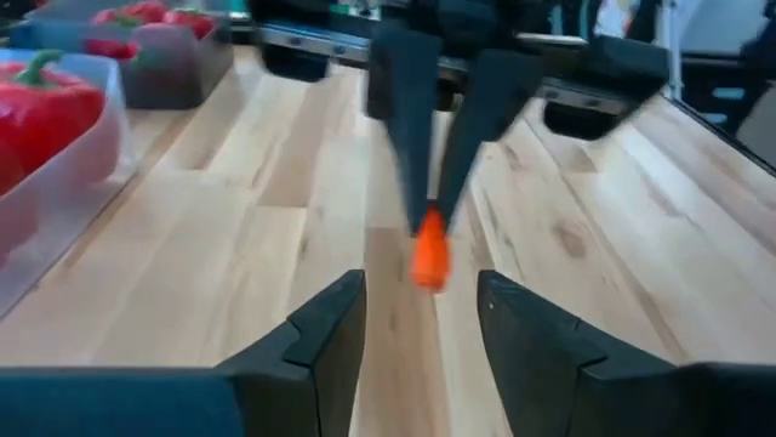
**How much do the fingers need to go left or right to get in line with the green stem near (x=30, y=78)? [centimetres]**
left: 23.2 cm

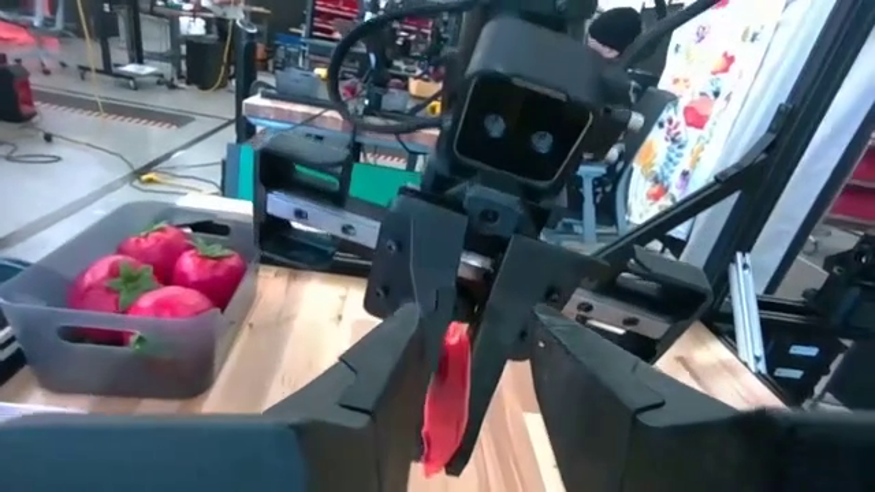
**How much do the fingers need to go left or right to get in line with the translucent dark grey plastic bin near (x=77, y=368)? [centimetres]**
left: 27.3 cm

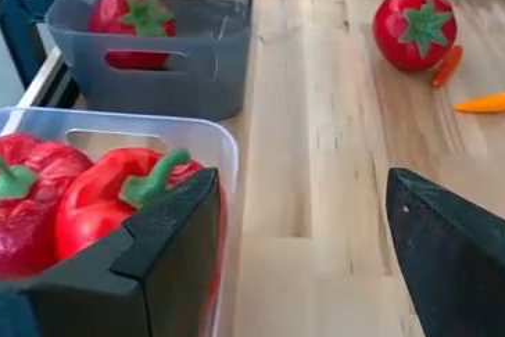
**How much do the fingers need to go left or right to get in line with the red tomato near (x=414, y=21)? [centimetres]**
right: 10.4 cm

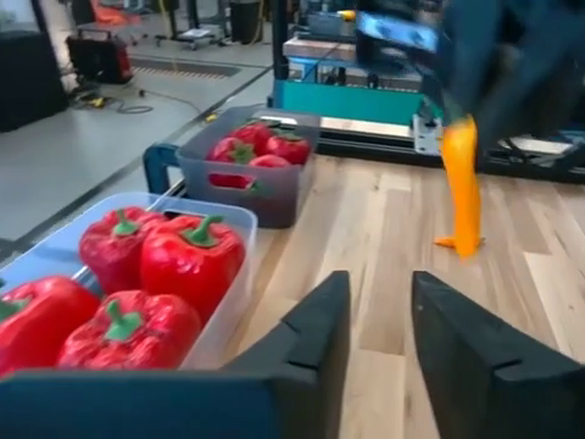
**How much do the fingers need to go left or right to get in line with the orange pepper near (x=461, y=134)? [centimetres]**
right: 3.4 cm

